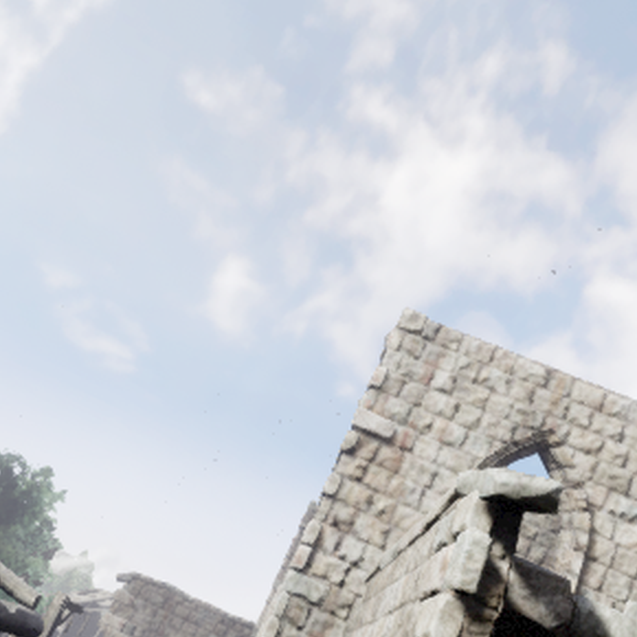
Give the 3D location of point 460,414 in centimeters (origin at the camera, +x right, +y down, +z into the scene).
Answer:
(236, 173, 1199)

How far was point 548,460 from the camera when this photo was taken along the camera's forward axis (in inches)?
467

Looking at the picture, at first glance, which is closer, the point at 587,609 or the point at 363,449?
the point at 587,609

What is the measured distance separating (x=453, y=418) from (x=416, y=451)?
894 mm

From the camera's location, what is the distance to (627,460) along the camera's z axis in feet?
38.9

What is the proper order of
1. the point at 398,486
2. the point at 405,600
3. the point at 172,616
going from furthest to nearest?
the point at 172,616 > the point at 398,486 > the point at 405,600

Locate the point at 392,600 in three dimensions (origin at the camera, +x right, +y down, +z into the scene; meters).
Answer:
(0.79, 3.08, 7.28)

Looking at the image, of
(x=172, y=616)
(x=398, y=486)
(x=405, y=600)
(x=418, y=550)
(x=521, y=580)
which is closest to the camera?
(x=521, y=580)

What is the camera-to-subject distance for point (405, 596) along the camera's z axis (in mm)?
6614

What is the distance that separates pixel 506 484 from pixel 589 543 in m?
7.12

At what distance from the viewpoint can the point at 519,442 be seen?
11.8m

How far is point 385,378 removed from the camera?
12.1 m

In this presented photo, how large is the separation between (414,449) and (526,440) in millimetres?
1858

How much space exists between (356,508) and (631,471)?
15.0 ft

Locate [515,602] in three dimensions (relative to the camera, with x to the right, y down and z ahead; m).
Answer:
(1.44, 2.13, 5.05)

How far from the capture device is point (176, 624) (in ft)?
74.7

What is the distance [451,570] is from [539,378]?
794 centimetres

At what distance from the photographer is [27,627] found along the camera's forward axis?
12999 millimetres

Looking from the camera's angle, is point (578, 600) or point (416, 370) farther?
point (416, 370)

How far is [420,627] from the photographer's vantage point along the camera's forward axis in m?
5.07

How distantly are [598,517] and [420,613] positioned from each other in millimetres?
7156

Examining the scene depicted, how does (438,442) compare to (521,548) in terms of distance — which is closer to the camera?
(438,442)

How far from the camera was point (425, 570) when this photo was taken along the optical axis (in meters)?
6.23
